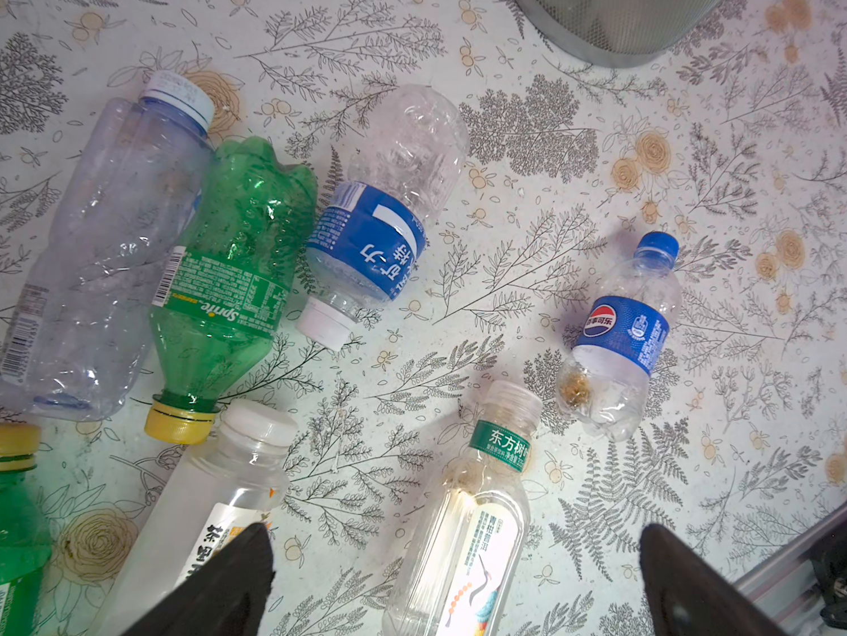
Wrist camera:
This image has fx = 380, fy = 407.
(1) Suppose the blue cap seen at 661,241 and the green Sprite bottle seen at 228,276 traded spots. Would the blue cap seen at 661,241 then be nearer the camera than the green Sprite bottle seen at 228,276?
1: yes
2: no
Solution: 1
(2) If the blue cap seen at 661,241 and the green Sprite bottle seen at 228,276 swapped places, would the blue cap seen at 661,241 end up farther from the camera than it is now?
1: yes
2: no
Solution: 2
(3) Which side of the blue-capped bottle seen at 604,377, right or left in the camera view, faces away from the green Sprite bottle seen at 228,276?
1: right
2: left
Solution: 1
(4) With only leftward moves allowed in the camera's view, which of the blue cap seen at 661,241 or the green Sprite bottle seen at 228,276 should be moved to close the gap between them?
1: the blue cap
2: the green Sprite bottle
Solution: 1
